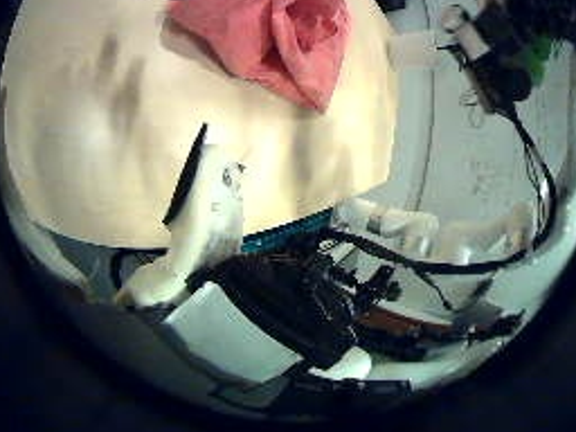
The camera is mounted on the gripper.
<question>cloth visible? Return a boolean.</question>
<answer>true</answer>
